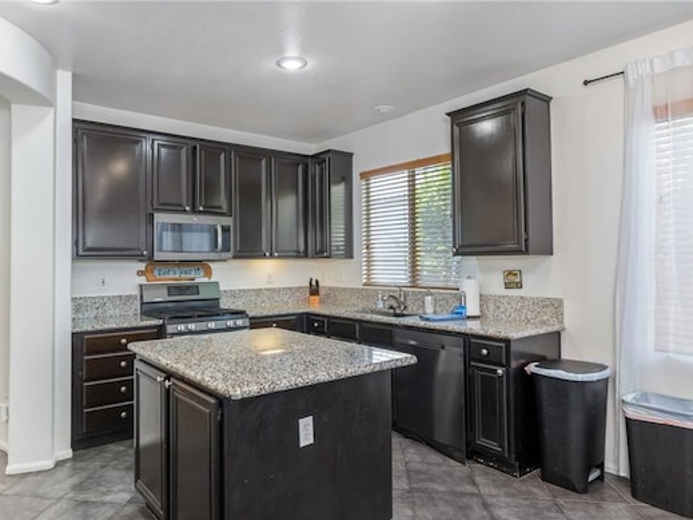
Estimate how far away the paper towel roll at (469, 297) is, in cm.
365.2
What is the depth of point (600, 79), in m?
3.06
